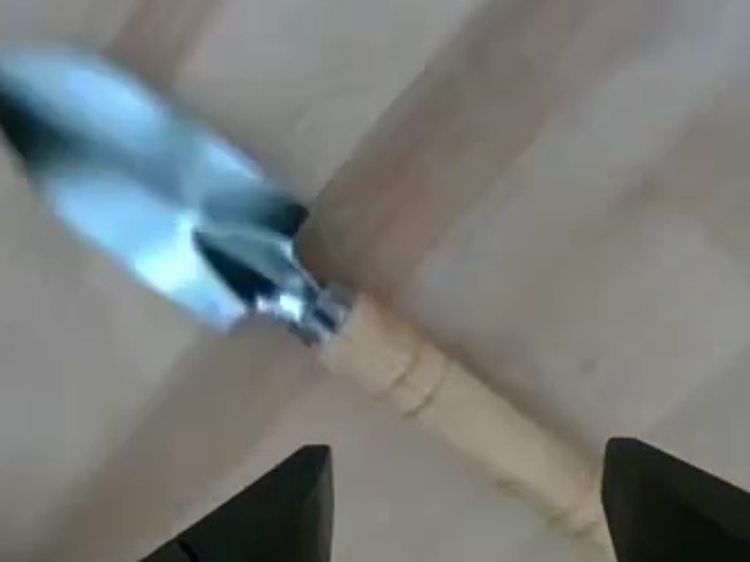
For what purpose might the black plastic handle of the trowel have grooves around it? The handle is light-coloured wood, not black plastic.
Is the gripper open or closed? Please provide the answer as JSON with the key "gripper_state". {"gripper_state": "open"}
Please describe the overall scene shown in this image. A hand trowel with a shiny metal blade and a light wooden handle lies diagonally across a surface with pale and brownish bands. Two dark gripper fingers are visible at the lower edge of the view. The image is somewhat blurred, particularly around the blade.
The trowel at (231, 242) within 10 cm of the fingers' ends? Yes or no? yes
